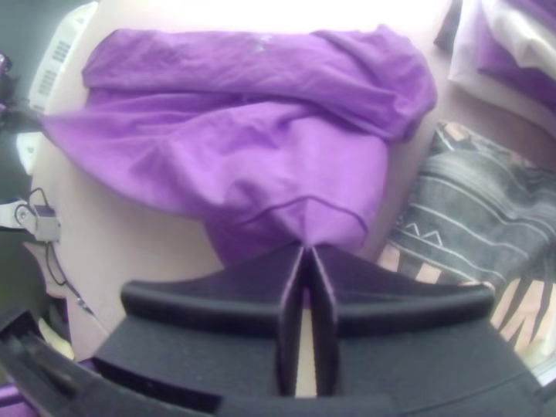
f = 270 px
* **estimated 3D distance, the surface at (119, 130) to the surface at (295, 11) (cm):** 26.3
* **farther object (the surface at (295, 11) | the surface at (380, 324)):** surface at (295, 11)
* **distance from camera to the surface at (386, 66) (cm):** 17.3
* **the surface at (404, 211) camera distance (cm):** 19.1
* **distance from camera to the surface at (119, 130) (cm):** 28.2
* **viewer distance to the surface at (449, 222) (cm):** 15.6
